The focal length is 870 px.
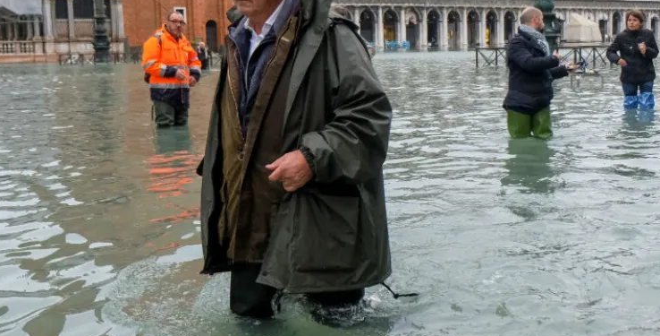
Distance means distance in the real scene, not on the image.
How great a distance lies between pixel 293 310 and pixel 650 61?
8.40m

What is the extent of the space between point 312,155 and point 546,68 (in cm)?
528

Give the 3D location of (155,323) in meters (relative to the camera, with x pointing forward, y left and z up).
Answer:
(3.65, 0.70, -0.63)

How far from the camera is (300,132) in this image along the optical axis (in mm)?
3053

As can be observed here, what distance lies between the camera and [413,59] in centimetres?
3565

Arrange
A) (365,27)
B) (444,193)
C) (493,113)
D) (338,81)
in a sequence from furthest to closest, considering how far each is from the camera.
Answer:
(365,27)
(493,113)
(444,193)
(338,81)

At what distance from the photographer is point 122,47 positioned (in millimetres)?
40893

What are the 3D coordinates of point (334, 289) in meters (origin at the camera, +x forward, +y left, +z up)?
(3.05, -0.02, -0.42)

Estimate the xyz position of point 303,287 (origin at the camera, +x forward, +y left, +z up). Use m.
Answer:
(3.01, 0.09, -0.40)

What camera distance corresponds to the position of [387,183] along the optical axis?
665cm

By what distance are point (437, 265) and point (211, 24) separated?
42440 millimetres

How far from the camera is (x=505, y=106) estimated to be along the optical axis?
27.4 ft

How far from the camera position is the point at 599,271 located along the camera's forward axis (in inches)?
159

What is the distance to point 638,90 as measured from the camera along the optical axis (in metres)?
11.1

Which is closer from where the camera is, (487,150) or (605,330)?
(605,330)

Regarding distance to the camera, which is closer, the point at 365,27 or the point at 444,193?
the point at 444,193

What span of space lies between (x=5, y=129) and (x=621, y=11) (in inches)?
2532

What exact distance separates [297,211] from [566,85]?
49.4 ft

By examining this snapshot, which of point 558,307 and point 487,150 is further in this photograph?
point 487,150

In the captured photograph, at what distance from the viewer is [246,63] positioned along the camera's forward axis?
324cm

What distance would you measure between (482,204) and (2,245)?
2.89 metres

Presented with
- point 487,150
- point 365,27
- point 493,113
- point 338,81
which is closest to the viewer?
point 338,81

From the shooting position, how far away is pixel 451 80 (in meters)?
20.2
